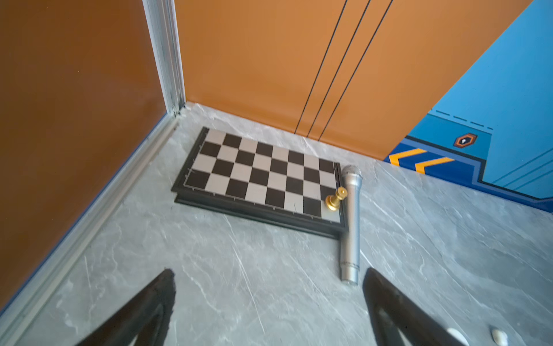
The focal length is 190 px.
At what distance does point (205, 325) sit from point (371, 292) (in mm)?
261

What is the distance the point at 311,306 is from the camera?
29.9cm

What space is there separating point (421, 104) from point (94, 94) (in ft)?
2.11

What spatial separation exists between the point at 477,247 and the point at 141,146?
79.3 cm

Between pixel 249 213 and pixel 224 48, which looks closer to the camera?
pixel 249 213

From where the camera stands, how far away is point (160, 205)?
33.9 cm

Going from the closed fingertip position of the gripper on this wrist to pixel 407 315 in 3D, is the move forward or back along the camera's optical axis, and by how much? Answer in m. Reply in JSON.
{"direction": "back", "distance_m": 0.028}

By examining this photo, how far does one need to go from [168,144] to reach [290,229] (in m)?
0.30

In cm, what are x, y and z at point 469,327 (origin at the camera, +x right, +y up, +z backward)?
(34.2, -25.3, -33.1)

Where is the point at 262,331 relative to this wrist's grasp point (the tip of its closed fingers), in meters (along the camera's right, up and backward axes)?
(-0.009, -0.159, -0.174)

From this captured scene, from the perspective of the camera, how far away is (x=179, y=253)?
30.4cm

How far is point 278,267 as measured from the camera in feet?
1.06

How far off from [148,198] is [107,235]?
0.242ft

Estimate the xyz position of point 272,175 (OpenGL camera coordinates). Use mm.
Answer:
(5, -11, -383)

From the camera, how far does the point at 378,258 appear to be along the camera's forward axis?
369mm

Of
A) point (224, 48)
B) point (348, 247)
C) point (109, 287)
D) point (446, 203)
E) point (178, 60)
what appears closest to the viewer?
point (109, 287)

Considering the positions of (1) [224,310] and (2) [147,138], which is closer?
(1) [224,310]

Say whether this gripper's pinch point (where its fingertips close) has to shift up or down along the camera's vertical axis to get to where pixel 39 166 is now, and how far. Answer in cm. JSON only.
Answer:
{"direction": "up", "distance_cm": 5.5}

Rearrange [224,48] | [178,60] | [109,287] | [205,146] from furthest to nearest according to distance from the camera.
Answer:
1. [178,60]
2. [224,48]
3. [205,146]
4. [109,287]

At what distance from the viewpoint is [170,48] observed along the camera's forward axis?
43.4 centimetres

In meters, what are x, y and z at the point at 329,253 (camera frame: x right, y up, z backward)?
(0.111, -0.144, -0.356)

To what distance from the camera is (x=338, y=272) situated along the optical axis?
0.34 metres

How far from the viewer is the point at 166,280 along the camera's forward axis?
0.09 m

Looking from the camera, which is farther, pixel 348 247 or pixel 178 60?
pixel 178 60

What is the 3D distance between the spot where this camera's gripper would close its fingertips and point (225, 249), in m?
0.25

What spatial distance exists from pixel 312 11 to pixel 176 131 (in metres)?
0.36

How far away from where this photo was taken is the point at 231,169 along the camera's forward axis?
37.1cm
